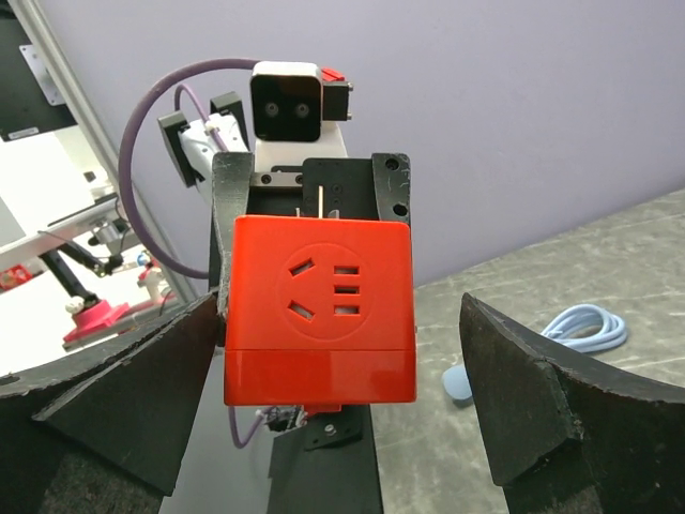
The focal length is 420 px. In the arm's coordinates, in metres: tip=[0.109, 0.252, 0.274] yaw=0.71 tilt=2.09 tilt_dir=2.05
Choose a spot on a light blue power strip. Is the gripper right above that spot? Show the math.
Light blue power strip: pixel (581, 318)
Where the gripper would land: (335, 307)
Offset right in the image ≈ 0.194 m
Offset up in the image ≈ 0.307 m (measured in the arm's xy plane; from this camera angle, the point appears below the landing spot)
Image right, in the arm's axes = (cos(yaw), sin(yaw)) = (cos(0.71), sin(0.71)) = (0.758, 0.652)
Image up, in the arm's axes = (-sin(yaw), cos(yaw)) = (-0.652, 0.758)
Move = offset right × image right + offset up × image up = 0.194 × (0.758, 0.652) + 0.307 × (-0.652, 0.758) = (-0.053, 0.359) m
Goal = tip + move = (0.109, 0.252) + (-0.053, 0.359) = (0.056, 0.611) m
Length of the move = √((-0.053)² + 0.359²) = 0.363 m
Lined up (within 0.02 m)? 0.363 ≥ 0.02, so no
